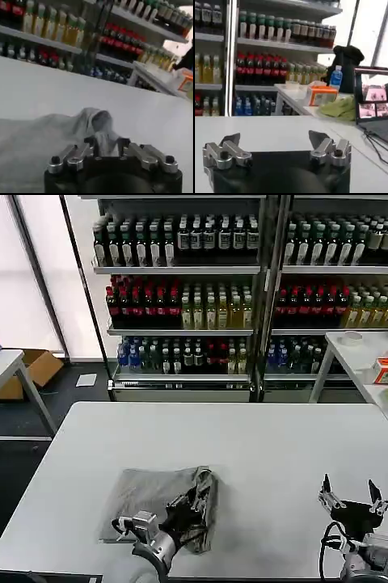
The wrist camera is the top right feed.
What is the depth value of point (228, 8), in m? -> ~1.068 meters.
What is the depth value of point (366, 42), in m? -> ~2.434 meters.
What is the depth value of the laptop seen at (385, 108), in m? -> ~0.826 meters.
